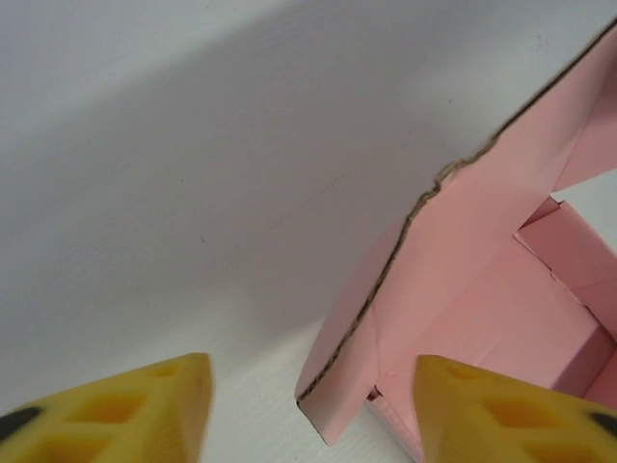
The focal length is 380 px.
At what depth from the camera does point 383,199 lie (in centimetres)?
23.4

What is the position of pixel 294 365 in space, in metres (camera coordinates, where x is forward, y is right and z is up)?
(0.199, -0.006, -0.070)

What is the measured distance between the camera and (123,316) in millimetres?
190

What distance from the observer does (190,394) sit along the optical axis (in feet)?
0.26

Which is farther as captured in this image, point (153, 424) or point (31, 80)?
point (31, 80)

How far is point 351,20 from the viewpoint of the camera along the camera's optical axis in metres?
0.27

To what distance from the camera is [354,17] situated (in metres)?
0.27

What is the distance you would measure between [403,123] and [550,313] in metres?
0.15

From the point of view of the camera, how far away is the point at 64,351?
181 millimetres

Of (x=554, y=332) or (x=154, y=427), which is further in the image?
(x=554, y=332)

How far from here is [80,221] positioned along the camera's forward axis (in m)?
0.20

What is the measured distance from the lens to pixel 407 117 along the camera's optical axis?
0.25 metres

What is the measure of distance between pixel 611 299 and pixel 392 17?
235 mm

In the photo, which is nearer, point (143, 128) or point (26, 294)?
point (26, 294)

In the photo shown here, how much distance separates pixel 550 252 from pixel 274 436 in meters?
0.19

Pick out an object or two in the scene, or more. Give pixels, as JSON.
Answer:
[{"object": "box", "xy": [483, 241]}]

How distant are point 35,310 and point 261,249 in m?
0.12

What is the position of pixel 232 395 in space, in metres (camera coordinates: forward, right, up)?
(0.189, -0.036, -0.083)
